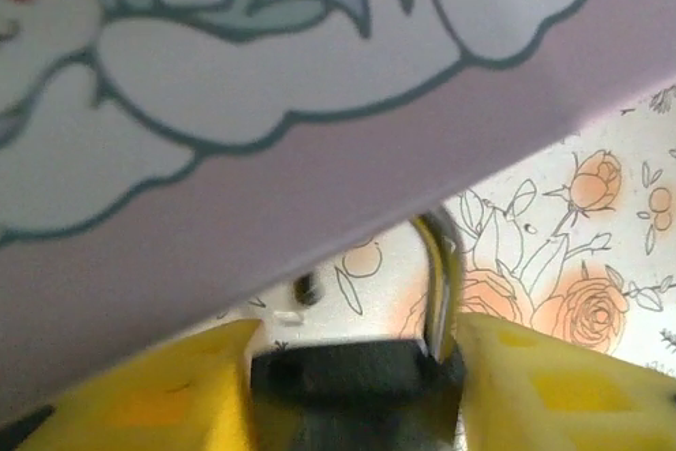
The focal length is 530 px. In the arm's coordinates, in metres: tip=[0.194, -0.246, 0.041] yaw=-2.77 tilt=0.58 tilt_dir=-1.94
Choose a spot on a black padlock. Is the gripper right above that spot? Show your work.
Black padlock: at (348, 374)
Going straight down, the gripper lands at: (362, 343)
Gap right in the picture ≈ -0.006 m
Gap up in the picture ≈ -0.002 m
Picture right, in the arm's axes = (cos(yaw), sin(yaw)) = (cos(-2.77), sin(-2.77)) = (-0.932, -0.363)
Picture up, in the arm's axes = (-sin(yaw), cos(yaw)) = (0.363, -0.932)
Move = gap right × picture right + gap up × picture up = -0.006 × (-0.932, -0.363) + (-0.002) × (0.363, -0.932) = (0.005, 0.004) m
New position = tip + move = (0.194, -0.246) + (0.005, 0.004) = (0.199, -0.242) m
Distance to move = √(0.005² + 0.004²) = 0.006 m
Lined up (within 0.02 m)? 0.006 < 0.02, so yes
